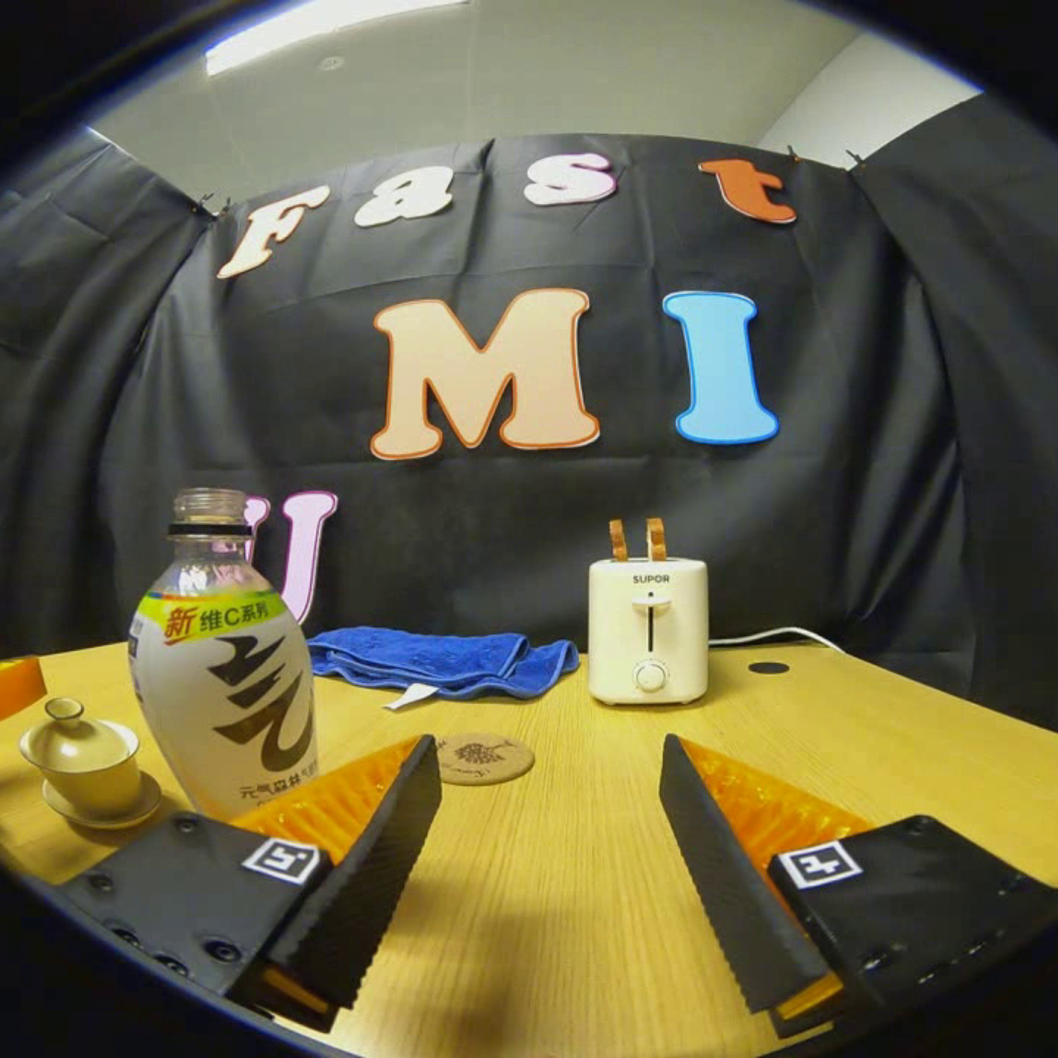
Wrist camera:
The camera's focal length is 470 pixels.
Query: Could you tell me the width of the white toaster at x=650, y=607, in inches? Just the number.
Result: 4.8
